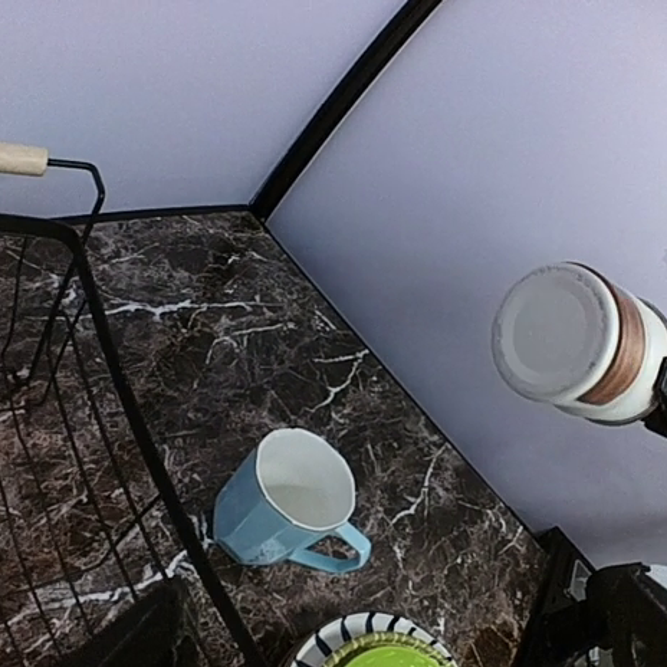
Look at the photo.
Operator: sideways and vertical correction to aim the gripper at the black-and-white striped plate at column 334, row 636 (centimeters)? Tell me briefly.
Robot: Adjust 5.1 cm to the left and 26.8 cm down.
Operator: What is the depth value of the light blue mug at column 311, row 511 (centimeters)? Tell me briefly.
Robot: The depth is 34.0 cm.
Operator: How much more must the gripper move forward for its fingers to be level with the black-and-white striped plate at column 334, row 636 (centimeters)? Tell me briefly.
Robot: 16.2 cm or so.
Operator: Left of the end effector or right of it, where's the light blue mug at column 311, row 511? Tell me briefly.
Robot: Left, as far as I can tell.
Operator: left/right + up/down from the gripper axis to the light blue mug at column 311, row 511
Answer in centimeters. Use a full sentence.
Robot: It's 6.3 cm to the left and 15.9 cm down in the gripper's frame.
